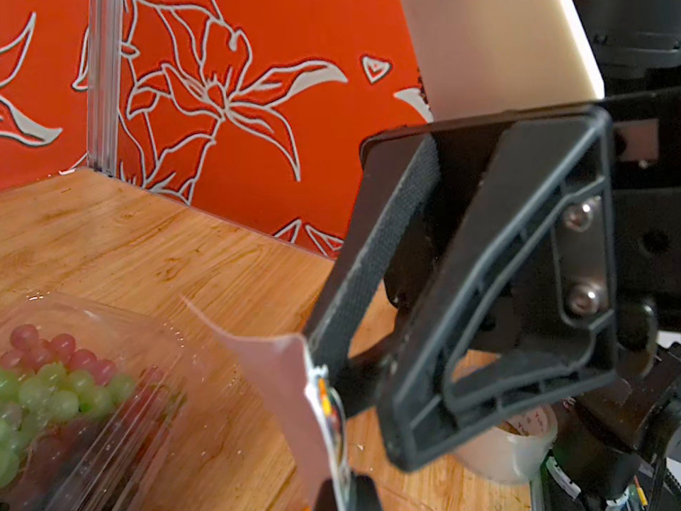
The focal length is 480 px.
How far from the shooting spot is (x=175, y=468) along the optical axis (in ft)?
1.184

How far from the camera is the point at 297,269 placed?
0.655 m

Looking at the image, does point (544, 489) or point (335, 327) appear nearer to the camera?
point (335, 327)

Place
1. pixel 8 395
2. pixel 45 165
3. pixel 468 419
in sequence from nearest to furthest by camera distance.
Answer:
pixel 468 419
pixel 8 395
pixel 45 165

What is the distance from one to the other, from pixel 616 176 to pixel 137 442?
282 mm

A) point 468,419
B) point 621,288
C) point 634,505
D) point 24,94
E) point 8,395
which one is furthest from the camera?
point 24,94

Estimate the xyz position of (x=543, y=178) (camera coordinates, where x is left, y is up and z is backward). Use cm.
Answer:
(-4.9, 1.8, -11.5)

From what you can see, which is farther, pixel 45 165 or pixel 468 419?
pixel 45 165

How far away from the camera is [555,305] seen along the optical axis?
0.390 ft

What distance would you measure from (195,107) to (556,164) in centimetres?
75.1

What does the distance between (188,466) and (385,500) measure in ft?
0.497

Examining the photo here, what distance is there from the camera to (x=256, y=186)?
31.35 inches

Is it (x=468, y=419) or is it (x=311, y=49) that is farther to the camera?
(x=311, y=49)

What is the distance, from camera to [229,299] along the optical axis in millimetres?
558

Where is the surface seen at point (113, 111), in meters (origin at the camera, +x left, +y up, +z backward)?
(0.393, 0.234, -0.811)

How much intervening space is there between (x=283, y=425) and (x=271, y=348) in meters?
0.016

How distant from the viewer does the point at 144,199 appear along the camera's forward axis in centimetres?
72.8

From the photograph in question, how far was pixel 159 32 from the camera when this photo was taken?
745mm

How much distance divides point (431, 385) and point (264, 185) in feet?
2.343

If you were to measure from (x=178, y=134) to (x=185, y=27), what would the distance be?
162 millimetres

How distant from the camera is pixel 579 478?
415 mm

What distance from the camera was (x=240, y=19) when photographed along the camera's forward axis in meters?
0.703

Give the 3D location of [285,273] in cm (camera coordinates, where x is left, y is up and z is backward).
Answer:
(7.3, -2.0, -63.8)
